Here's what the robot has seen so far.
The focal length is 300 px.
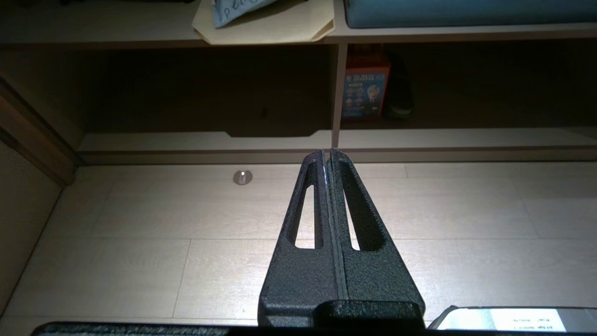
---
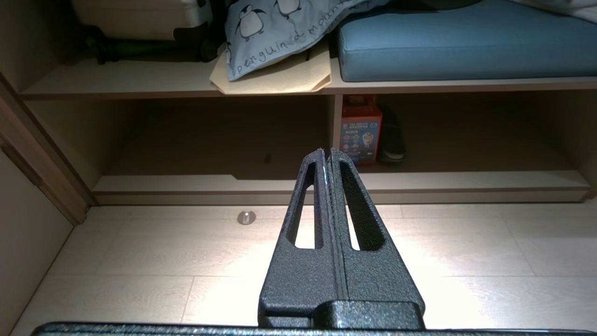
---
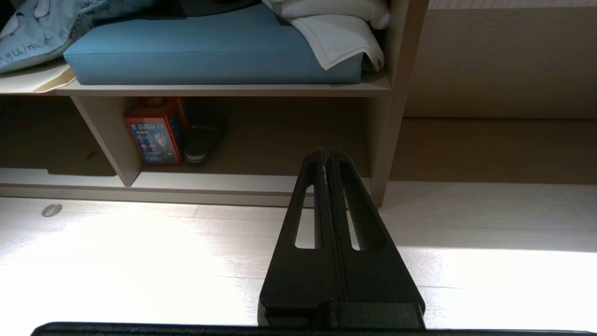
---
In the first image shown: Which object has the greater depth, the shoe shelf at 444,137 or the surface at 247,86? The surface at 247,86
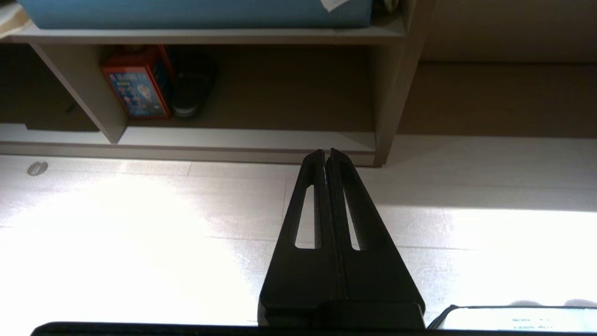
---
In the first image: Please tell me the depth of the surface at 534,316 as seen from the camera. 46.6 centimetres
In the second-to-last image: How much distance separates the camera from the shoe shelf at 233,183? 98.1 centimetres
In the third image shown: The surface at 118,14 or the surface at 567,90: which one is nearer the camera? The surface at 118,14
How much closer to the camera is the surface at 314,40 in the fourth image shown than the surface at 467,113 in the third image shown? 65.1 centimetres
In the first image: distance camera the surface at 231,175 93.4 centimetres
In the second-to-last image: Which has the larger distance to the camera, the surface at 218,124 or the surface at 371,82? The surface at 218,124
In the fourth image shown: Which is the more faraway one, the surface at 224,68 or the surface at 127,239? The surface at 224,68
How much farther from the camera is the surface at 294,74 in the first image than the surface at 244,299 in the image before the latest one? 28.4 centimetres
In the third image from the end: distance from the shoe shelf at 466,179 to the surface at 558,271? 33.1 centimetres
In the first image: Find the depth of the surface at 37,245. 83.7 centimetres
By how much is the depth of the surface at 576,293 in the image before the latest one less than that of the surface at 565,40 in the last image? 30.5 centimetres
